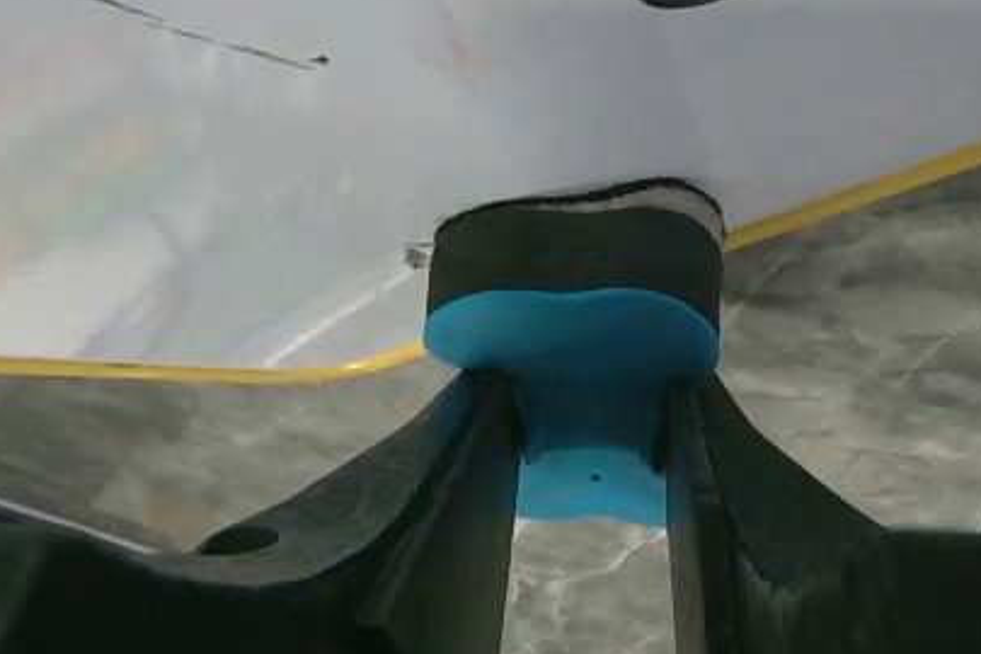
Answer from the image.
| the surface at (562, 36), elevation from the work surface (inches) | 1.9 |
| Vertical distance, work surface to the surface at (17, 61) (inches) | 2.6 |
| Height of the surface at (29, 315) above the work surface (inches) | 2.6 |
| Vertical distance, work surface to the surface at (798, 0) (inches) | 1.6 |
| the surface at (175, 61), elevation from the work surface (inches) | 2.4 |
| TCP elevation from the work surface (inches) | 1.7 |
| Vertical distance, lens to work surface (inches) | 5.4 |
